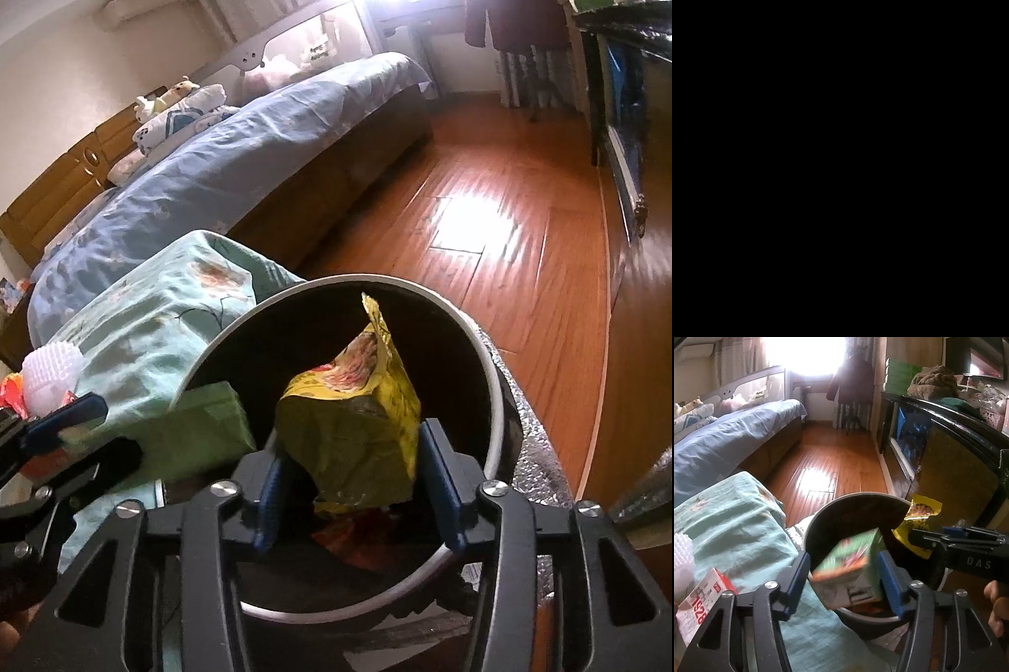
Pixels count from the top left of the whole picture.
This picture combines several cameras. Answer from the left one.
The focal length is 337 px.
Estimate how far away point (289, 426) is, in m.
0.10
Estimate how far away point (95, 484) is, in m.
0.09
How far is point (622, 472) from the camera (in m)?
0.23
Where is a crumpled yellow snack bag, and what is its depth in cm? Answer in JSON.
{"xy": [359, 428], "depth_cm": 9.8}
